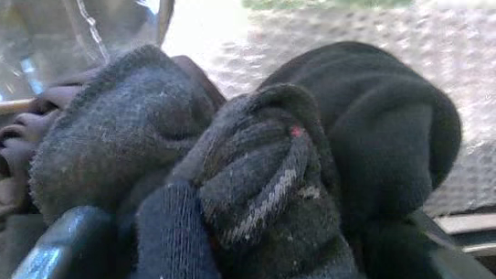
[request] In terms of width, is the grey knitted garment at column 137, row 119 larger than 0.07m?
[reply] no
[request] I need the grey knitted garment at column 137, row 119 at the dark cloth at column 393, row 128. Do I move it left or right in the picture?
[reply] right
